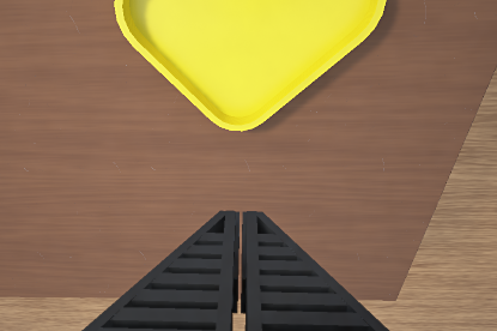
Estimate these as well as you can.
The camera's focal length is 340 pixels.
In the left-right direction, the tray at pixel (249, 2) is displaced from the claw by 0.4 cm right.
To be in line with the spot at pixel (131, 209), the fingertips should slide 15.9 cm left.
Along the gripper's pointing direction, the tray lies ahead of the fingertips by 29.3 cm.
To be level with the spot at pixel (131, 209), the gripper must still advance 29.4 cm.
